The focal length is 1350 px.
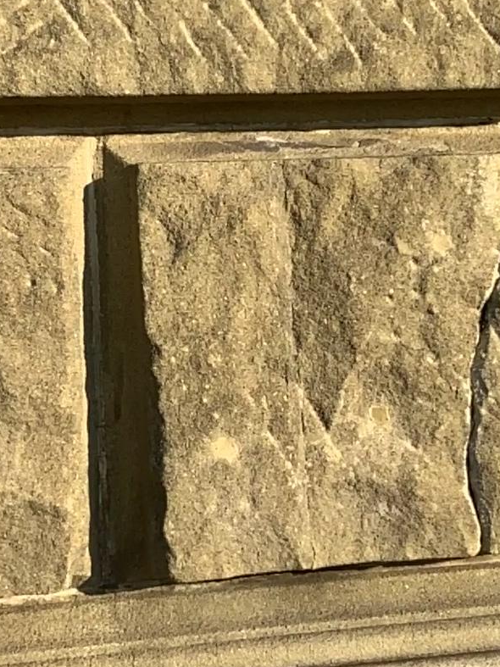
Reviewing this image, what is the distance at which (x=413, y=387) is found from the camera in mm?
1462

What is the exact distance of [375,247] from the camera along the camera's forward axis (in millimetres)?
1444

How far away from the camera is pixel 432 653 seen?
5.05 ft

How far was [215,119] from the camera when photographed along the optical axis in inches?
59.5

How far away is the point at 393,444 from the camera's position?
146cm

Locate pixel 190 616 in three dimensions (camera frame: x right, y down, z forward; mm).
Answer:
(-66, 314, 1515)

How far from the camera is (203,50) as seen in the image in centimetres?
138

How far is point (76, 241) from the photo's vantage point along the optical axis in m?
1.40

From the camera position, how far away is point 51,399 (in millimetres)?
1379

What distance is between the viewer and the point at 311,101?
1531 millimetres
